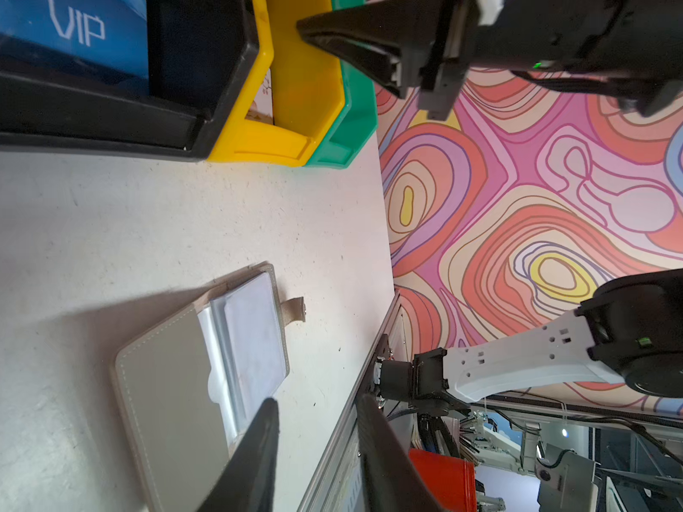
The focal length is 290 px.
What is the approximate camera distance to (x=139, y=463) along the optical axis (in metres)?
0.135

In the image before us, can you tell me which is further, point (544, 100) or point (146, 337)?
point (544, 100)

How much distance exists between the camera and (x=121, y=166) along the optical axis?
0.143m

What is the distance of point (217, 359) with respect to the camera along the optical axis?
18.4 cm

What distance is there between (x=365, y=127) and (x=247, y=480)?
35.4 cm

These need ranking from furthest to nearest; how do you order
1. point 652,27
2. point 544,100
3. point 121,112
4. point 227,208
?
1. point 544,100
2. point 227,208
3. point 652,27
4. point 121,112

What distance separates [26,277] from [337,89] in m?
0.227

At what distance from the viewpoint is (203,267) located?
0.628 ft

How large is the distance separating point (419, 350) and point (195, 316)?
763 mm

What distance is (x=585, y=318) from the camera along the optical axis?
333 mm

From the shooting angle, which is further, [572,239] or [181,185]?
[572,239]

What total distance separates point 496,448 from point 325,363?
1.133m

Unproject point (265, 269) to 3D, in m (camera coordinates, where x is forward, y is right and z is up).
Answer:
(0.250, -0.068, -0.011)

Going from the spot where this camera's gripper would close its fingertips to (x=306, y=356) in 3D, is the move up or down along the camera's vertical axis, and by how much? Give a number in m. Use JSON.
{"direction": "down", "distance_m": 0.056}

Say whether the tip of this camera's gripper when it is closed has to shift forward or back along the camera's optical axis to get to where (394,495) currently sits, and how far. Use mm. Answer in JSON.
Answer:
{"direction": "back", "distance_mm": 34}

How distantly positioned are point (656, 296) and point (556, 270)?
0.414m

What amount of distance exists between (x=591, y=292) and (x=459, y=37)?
72.3 cm

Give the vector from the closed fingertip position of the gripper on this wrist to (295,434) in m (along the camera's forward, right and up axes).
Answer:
(0.193, -0.039, -0.119)

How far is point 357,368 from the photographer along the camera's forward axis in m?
0.462

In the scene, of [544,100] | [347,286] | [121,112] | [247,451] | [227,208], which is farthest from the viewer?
[544,100]

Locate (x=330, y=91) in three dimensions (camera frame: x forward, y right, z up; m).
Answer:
(0.239, -0.011, 0.129)

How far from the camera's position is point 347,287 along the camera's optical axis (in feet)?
1.457

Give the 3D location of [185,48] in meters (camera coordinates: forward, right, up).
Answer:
(0.139, -0.081, 0.100)

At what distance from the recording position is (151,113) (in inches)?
4.64

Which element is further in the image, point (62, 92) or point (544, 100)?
point (544, 100)

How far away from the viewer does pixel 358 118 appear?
353 millimetres

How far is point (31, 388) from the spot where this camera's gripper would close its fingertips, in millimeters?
119
